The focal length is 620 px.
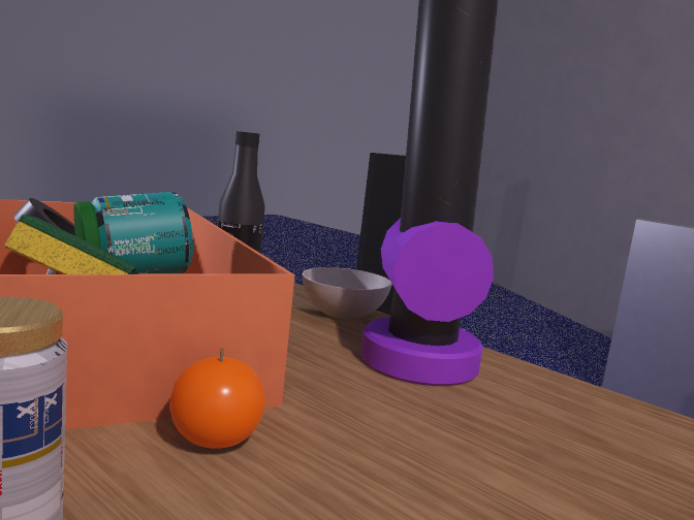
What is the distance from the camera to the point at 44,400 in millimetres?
318

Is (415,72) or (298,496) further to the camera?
(415,72)

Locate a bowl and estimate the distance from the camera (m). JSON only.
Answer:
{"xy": [345, 298], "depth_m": 0.796}

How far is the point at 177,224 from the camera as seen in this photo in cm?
60.8

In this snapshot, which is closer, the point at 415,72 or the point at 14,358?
the point at 14,358

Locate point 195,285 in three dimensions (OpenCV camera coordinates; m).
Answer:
(-0.119, 0.020, 0.488)

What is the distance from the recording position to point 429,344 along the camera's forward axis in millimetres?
653

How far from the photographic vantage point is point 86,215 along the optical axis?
1.900 feet

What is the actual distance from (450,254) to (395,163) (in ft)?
7.234

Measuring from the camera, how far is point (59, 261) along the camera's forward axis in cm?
50.7

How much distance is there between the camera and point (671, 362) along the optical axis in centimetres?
219.0

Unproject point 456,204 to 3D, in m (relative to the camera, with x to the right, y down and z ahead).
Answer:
(0.111, -0.056, 0.627)

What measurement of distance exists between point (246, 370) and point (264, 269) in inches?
5.36

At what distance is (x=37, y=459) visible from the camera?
1.052ft

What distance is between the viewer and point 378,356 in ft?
2.133

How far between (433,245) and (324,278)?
0.310 m

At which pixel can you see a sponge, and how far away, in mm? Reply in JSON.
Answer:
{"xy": [62, 250], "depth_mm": 508}

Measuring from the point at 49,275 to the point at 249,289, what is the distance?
0.150 meters
